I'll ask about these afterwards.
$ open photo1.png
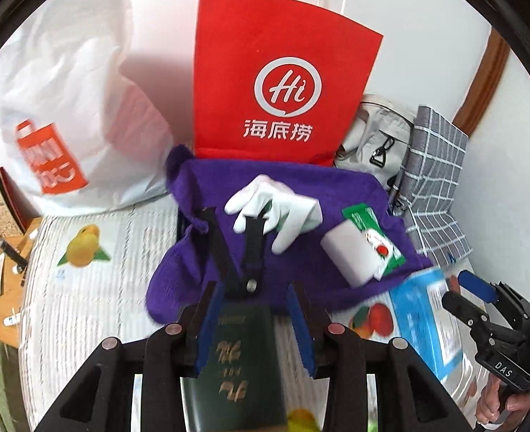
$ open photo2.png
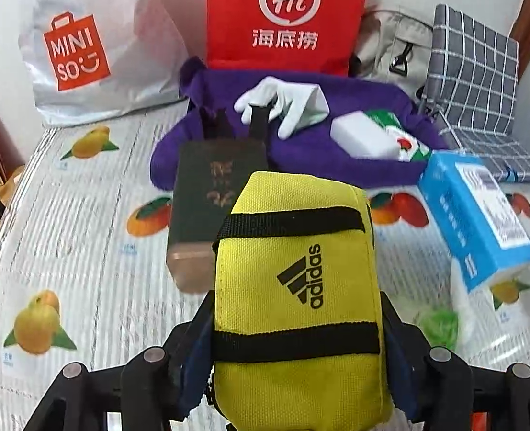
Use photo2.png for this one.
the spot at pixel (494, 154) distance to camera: 375 mm
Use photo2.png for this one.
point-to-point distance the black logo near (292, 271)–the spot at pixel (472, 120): 527 mm
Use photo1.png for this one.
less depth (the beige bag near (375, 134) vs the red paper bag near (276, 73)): the red paper bag
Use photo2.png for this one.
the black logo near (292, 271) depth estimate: 102 mm
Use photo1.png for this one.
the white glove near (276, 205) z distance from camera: 257 mm
